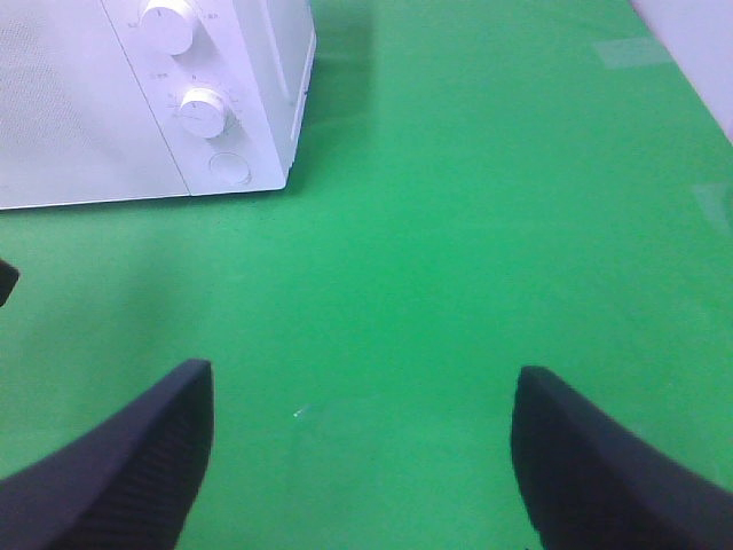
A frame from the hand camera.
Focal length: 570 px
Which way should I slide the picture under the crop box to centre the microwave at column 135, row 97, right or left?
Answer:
Right.
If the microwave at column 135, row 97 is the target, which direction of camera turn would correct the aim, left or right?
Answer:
Left.
